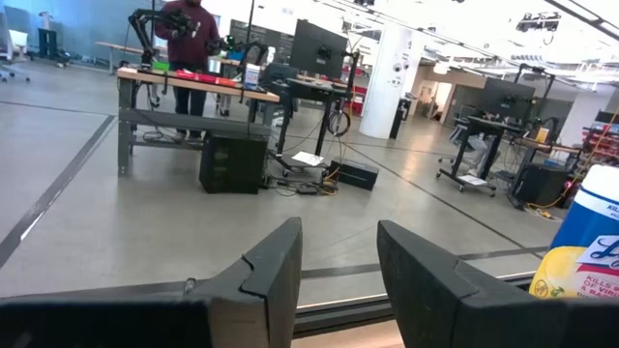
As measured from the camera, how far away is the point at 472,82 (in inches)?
188.57

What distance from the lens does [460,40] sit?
183.32 inches

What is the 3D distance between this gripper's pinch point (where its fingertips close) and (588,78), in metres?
5.791

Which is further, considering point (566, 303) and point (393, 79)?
point (393, 79)

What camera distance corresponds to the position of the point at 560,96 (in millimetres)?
4457

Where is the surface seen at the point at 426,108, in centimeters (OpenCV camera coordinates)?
(182.6, -109.8, 500.7)

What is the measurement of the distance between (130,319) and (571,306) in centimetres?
5.1

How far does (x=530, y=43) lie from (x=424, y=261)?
569.1 cm

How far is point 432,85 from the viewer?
16.246ft

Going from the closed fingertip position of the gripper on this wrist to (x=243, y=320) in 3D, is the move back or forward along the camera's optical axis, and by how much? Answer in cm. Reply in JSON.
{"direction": "back", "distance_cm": 6.4}

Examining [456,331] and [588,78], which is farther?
[588,78]

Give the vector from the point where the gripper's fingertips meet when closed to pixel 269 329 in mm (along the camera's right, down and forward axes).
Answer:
(-18, 11, -49)

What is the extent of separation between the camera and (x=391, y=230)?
0.094 m

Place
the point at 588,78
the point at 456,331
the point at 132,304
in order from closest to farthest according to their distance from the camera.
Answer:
the point at 132,304
the point at 456,331
the point at 588,78

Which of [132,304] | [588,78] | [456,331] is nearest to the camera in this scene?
[132,304]

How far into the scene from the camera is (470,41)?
15.186 ft

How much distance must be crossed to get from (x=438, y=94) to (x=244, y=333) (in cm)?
541.7

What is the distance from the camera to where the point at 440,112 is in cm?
489.3

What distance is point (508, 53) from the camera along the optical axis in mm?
4546

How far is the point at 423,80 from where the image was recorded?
506.4cm

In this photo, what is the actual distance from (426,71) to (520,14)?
1.419 metres

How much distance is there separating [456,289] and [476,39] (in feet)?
18.189

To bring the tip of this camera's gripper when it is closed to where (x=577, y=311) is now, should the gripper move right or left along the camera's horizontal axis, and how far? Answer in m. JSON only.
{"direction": "right", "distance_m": 0.020}

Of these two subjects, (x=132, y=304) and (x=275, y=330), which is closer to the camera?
(x=132, y=304)

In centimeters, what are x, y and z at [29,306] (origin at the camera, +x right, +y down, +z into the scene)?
(-3.1, 1.4, 3.5)

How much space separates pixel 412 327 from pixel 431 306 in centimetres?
1.4

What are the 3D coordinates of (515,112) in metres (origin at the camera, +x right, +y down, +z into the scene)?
(2.195, -0.696, 3.340)
